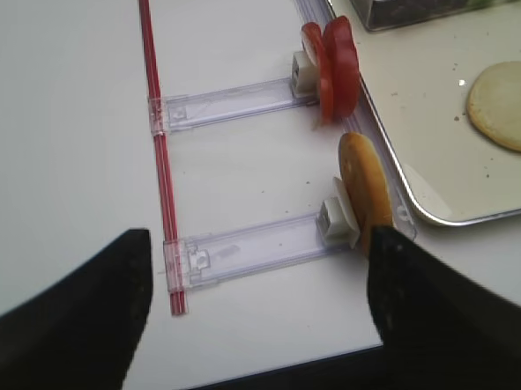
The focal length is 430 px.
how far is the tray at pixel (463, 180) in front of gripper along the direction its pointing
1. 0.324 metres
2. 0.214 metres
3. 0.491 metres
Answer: 2
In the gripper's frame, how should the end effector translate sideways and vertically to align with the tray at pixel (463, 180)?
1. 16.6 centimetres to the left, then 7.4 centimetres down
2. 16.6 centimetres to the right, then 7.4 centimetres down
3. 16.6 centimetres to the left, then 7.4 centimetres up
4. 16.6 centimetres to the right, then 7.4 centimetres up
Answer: 2
